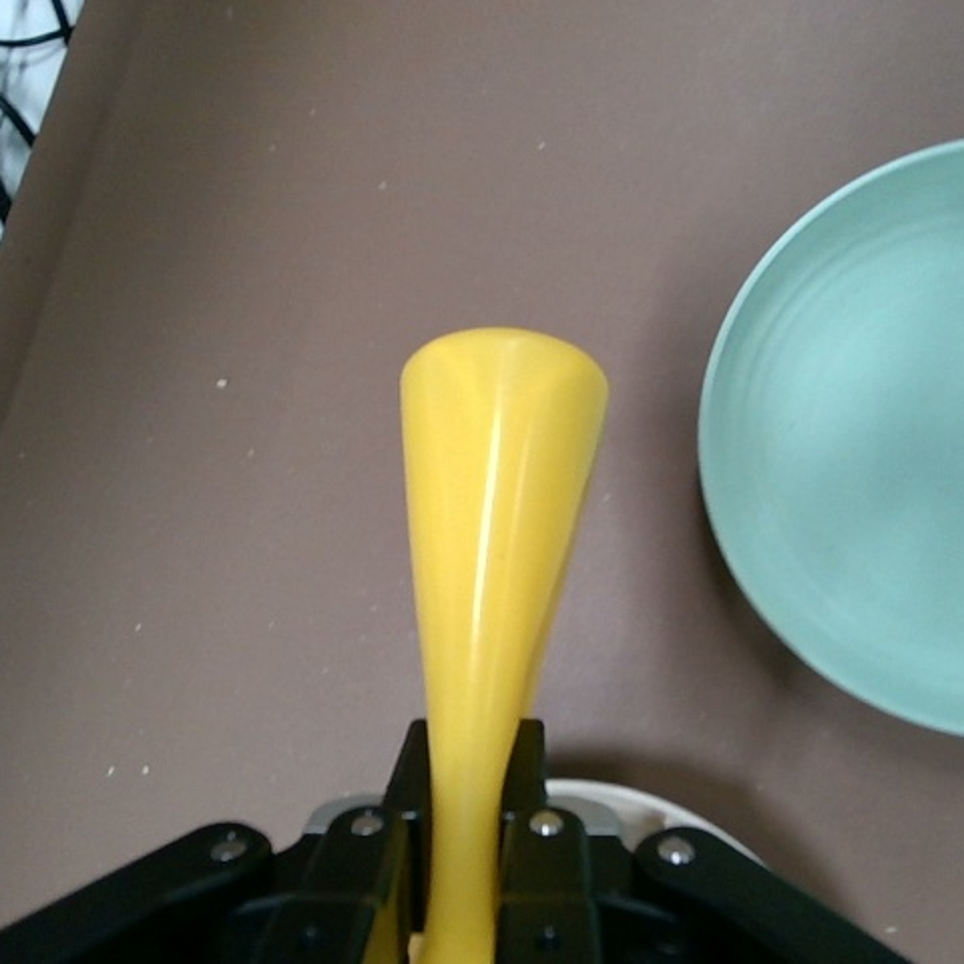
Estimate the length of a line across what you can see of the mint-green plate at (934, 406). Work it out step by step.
Real span ≈ 19.4 cm
Opposite edges: (933, 149), (933, 726)
Apparent span = 726 - 149 = 577 px
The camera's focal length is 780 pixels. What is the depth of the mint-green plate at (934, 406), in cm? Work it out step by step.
Distance from the camera = focal length · real span / apparent span = 780 · 19.4 / 577 = 26.2 cm
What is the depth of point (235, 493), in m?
0.35
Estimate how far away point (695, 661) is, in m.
0.30
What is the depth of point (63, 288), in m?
0.38
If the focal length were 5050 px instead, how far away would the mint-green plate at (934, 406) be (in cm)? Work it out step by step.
Distance from the camera = focal length · real span / apparent span = 5050 · 19.4 / 577 = 169.8 cm
